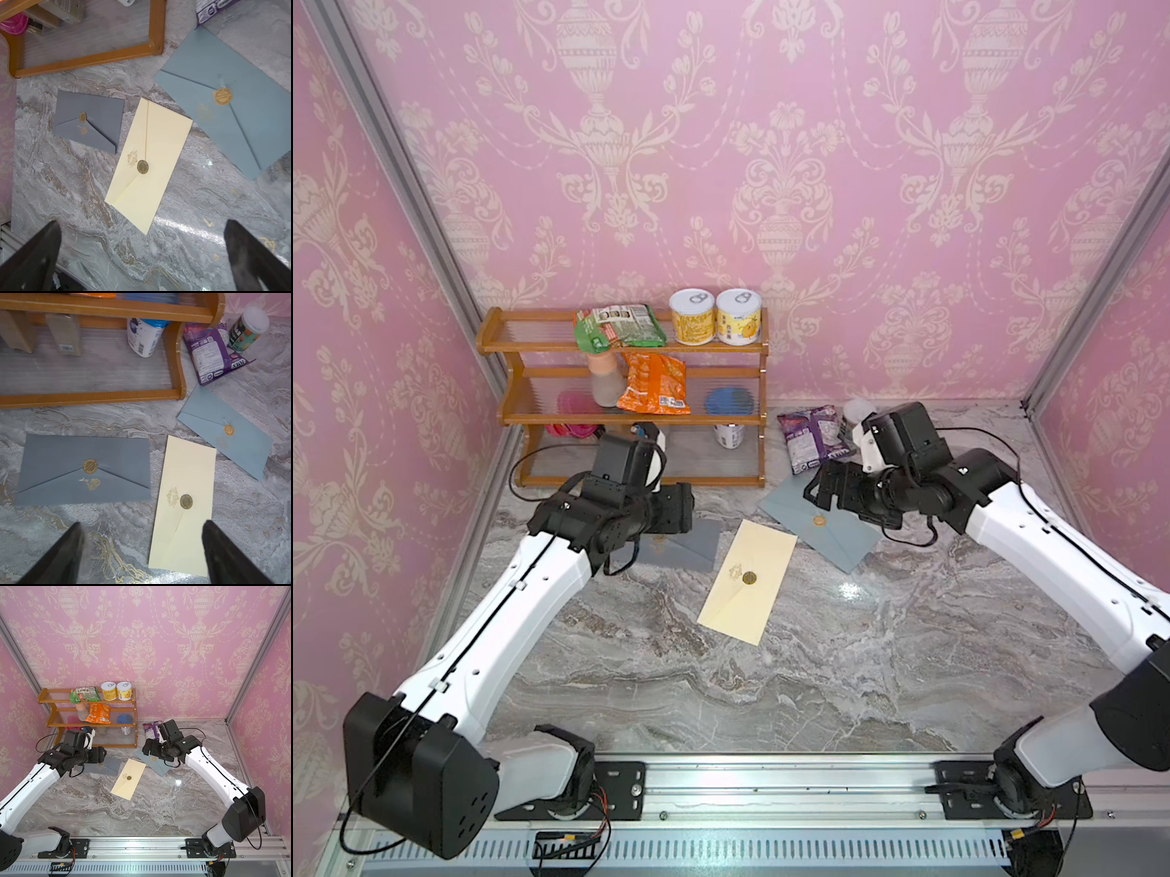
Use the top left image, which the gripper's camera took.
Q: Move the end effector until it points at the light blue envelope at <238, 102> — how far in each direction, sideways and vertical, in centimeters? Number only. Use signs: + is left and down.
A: [-14.2, -0.3]
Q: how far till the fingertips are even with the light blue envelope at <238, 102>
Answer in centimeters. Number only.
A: 19.1
